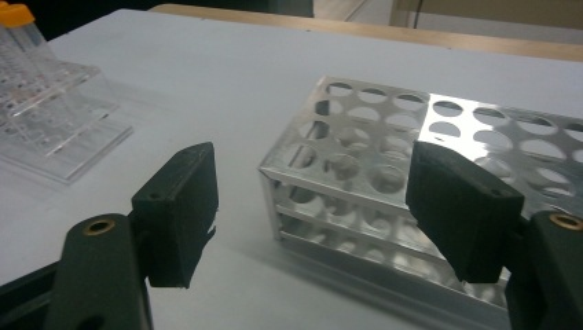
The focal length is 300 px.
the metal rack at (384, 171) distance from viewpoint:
6 in
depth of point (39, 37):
10 in
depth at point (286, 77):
14 in
